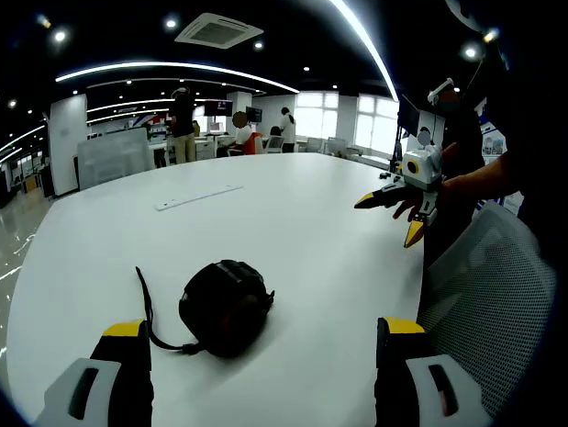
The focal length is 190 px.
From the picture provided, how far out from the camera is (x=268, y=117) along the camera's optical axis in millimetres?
6678

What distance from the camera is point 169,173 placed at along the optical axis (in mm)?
786

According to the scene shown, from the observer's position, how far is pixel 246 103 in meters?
6.365

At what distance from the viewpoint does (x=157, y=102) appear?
15.500 ft

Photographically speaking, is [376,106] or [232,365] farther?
[376,106]

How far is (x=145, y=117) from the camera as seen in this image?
4651mm

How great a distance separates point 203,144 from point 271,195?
3346 mm

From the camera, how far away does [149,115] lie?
481.3cm

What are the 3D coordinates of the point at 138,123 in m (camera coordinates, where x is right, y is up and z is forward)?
(-4.682, 3.062, 4.529)

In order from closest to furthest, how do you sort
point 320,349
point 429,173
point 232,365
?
point 232,365
point 320,349
point 429,173

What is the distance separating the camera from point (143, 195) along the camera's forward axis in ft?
1.704

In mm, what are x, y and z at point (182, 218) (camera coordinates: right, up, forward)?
(-235, -8, 406)

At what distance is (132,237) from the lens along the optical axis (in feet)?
1.013

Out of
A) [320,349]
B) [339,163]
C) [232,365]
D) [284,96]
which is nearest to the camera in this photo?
[232,365]

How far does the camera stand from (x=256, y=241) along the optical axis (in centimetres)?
35.4

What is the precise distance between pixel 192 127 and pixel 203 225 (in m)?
2.925

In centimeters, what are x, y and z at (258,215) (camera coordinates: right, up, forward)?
(-6.0, -0.4, 45.2)

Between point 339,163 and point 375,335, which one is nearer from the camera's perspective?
point 375,335

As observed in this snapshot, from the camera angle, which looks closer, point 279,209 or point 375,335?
point 375,335

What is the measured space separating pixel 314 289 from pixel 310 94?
7.092 m

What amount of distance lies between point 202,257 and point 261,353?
186mm

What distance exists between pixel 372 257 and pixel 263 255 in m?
0.203

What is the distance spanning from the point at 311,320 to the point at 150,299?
0.688 feet
